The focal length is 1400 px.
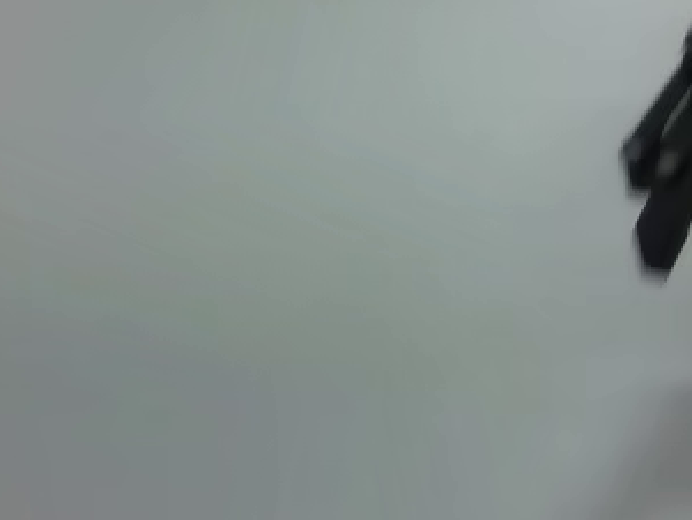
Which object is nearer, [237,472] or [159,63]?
[237,472]

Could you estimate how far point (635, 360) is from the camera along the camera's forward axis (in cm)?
46.6

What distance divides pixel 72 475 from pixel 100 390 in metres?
0.035

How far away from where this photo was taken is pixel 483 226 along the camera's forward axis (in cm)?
51.3

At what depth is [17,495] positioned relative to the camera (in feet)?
1.470

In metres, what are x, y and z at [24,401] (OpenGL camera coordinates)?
(-0.110, -0.049, -0.474)

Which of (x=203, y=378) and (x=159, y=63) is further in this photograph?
(x=159, y=63)

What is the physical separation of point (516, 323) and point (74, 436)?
0.153 meters

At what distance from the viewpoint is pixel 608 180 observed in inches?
20.60

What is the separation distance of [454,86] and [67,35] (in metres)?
0.177

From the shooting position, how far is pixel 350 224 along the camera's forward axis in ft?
1.705

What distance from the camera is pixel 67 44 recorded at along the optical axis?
0.613 meters

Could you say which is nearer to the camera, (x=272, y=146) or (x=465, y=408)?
(x=465, y=408)

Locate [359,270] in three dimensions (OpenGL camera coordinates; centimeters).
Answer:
(0.5, -0.4, -50.3)

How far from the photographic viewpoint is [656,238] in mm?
374

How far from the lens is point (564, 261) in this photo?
1.634ft

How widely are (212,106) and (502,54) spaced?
0.393 ft

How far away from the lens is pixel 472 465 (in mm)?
442

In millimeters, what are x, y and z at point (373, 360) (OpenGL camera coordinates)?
(9, -34, -475)

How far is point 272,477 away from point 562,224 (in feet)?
0.475

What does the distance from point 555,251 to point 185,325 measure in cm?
13.2
